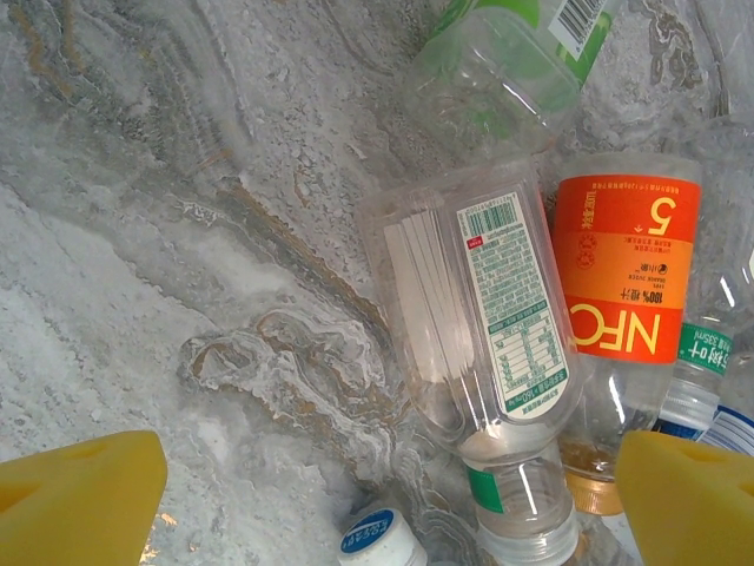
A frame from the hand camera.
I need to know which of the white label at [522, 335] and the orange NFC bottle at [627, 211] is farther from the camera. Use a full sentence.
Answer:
Of the white label at [522, 335] and the orange NFC bottle at [627, 211], the more remote from the camera is the orange NFC bottle.
